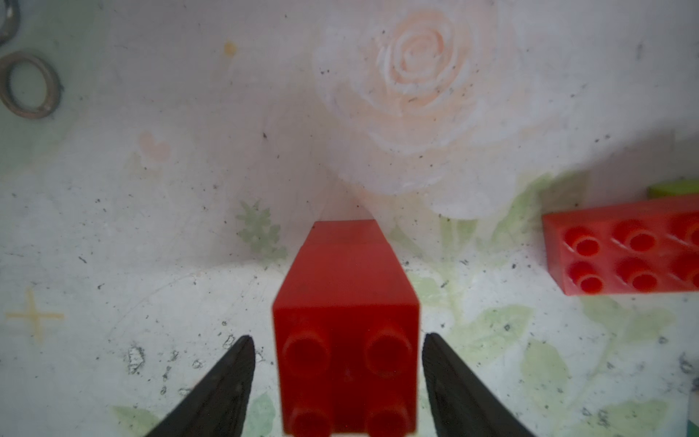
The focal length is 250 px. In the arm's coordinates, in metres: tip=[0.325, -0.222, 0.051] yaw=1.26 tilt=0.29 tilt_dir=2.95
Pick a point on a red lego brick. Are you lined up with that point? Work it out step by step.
Red lego brick: at (346, 308)
Where the gripper would land: (345, 295)
Offset right in the picture ≈ 0.002 m
Offset up in the picture ≈ 0.040 m (measured in the arm's xy plane; from this camera angle, the point appears below the landing spot)
Picture right, in the arm's axes = (cos(yaw), sin(yaw)) = (cos(1.26), sin(1.26)) = (0.306, 0.952)
Picture up, in the arm's axes = (-sin(yaw), cos(yaw)) = (-0.952, 0.306)
Move = offset right × picture right + offset up × picture up = 0.002 × (0.306, 0.952) + 0.040 × (-0.952, 0.306) = (-0.037, 0.014) m
Goal = tip + move = (0.325, -0.222) + (-0.037, 0.014) = (0.288, -0.208) m
Distance to move = √((-0.037)² + 0.014²) = 0.040 m
Lined up (within 0.02 m)? 0.040 ≥ 0.02, so no
